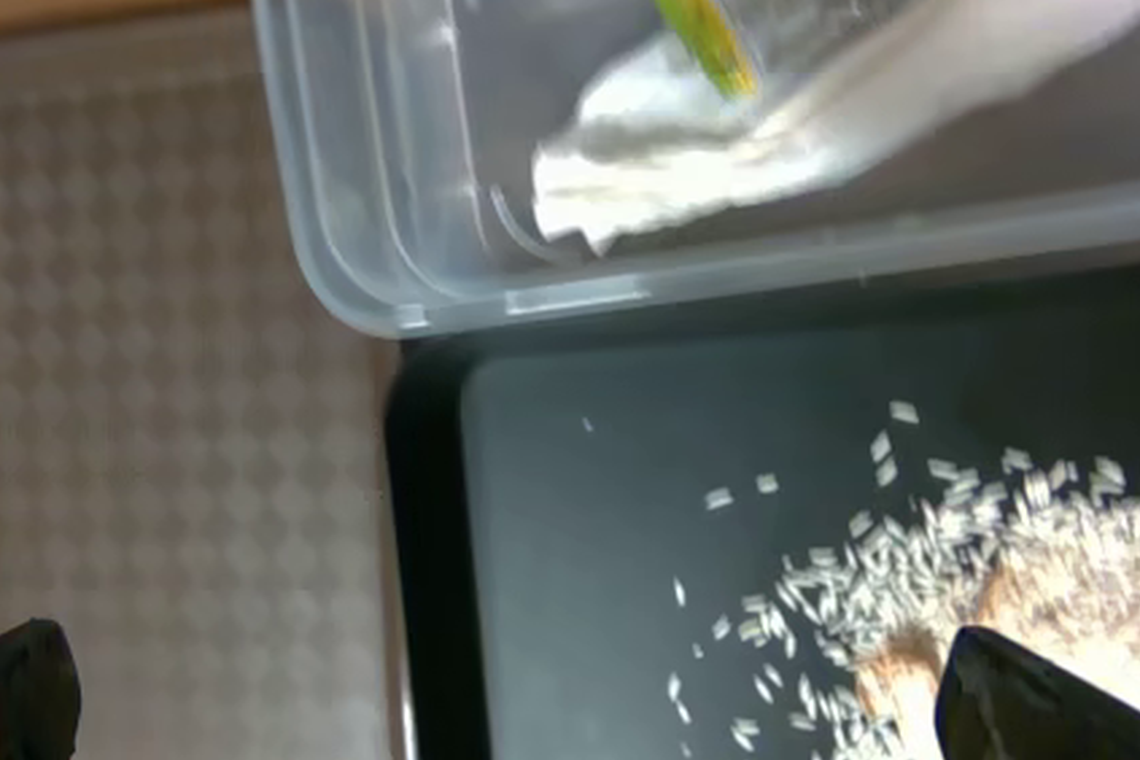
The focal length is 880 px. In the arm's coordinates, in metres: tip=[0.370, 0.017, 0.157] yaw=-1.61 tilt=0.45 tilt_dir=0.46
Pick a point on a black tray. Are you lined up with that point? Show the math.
Black tray: at (572, 427)
Going straight down, the gripper lands at: (623, 483)
Offset right in the image ≈ -0.015 m
Offset up in the image ≈ 0.016 m
Image right, in the arm's axes = (cos(yaw), sin(yaw)) = (cos(-1.61), sin(-1.61)) = (-0.039, -0.999)
Image up, in the arm's axes = (-sin(yaw), cos(yaw)) = (0.999, -0.039)
Move = offset right * image right + offset up * image up = -0.015 * (-0.039, -0.999) + 0.016 * (0.999, -0.039) = (0.017, 0.014) m
Goal = tip + move = (0.370, 0.017) + (0.017, 0.014) = (0.387, 0.031) m
Length of the move = sqrt(0.017^2 + 0.014^2) = 0.022 m
Lined up (within 0.02 m)? 0.022 >= 0.02, so no
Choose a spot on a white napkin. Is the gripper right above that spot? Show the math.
White napkin: at (669, 154)
Going straight down, the gripper lands at: (623, 483)
Offset right in the image ≈ 0.012 m
Offset up in the image ≈ 0.090 m
Image right, in the arm's axes = (cos(yaw), sin(yaw)) = (cos(-1.61), sin(-1.61)) = (-0.039, -0.999)
Image up, in the arm's axes = (-sin(yaw), cos(yaw)) = (0.999, -0.039)
Move = offset right * image right + offset up * image up = 0.012 * (-0.039, -0.999) + 0.090 * (0.999, -0.039) = (0.089, -0.015) m
Goal = tip + move = (0.370, 0.017) + (0.089, -0.015) = (0.459, 0.002) m
Length of the move = sqrt(0.089^2 + (-0.015)^2) = 0.090 m
Lined up (within 0.02 m)? 0.090 >= 0.02, so no
